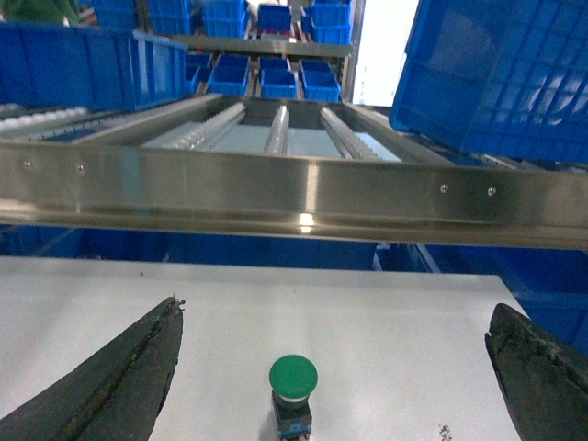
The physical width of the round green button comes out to 36 mm.
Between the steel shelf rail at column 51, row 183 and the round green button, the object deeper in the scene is the steel shelf rail.
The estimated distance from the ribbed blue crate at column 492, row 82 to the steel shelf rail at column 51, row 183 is 533 mm.
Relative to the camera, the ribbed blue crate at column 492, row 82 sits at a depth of 442 mm.
